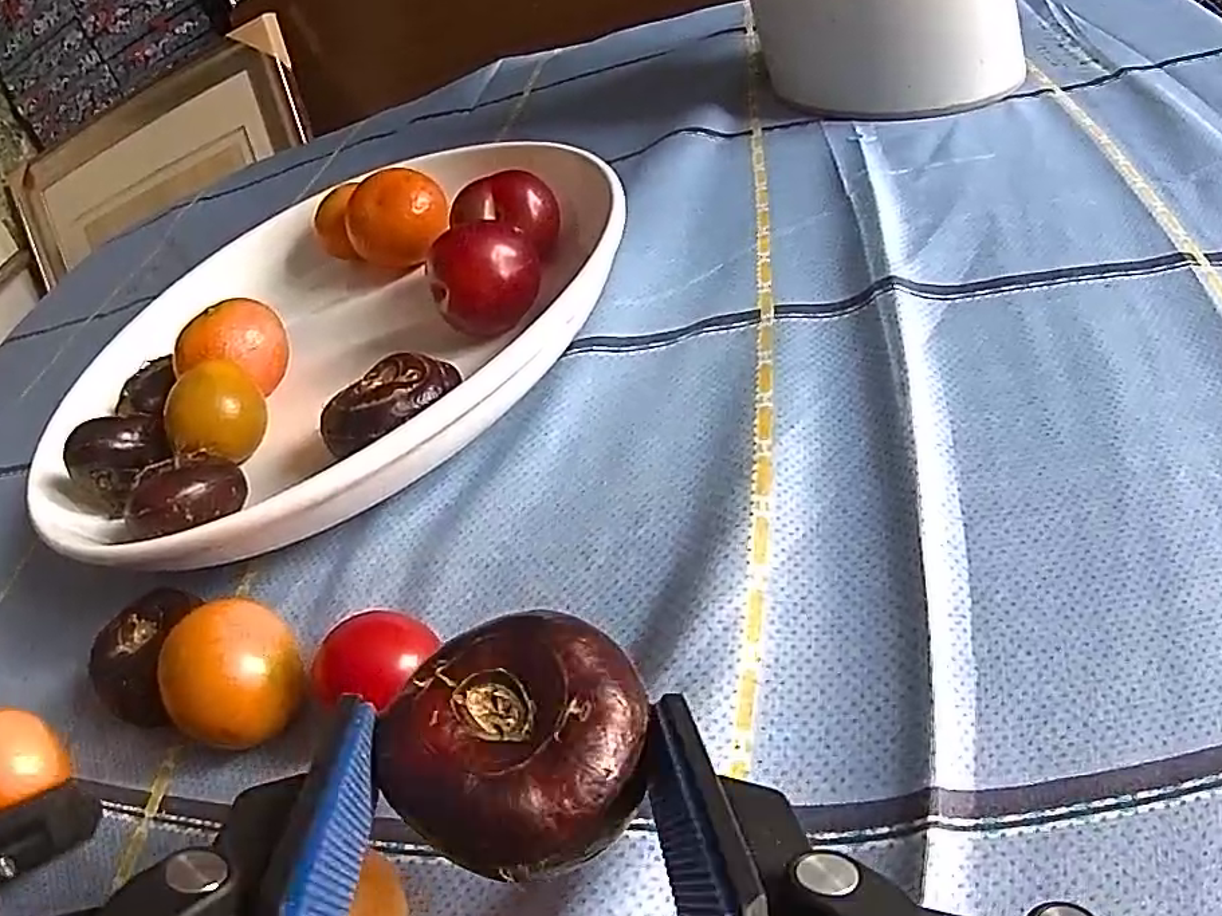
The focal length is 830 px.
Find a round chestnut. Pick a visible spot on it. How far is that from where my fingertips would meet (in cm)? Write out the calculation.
Where the fingertips would meet: pixel (522, 735), depth ≈ 12.9 cm
Round chestnut: pixel (513, 759), depth ≈ 11.1 cm
Ahead = object depth − fingertip depth = 11.1 − 12.9 = -1.8 cm
Right of the fingertips ≈ -0.1 cm
Down from the fingertips ≈ -0.2 cm
Distance = √(ahead² + right² + down²) = √((-1.8)² + (-0.1)² + (-0.2)²) = 1.8 cm
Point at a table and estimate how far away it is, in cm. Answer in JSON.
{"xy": [1115, 468], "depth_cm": 15.9}
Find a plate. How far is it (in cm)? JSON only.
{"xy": [576, 294], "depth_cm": 22.7}
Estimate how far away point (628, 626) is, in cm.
18.7
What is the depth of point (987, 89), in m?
0.30
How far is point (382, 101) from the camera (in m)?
1.15
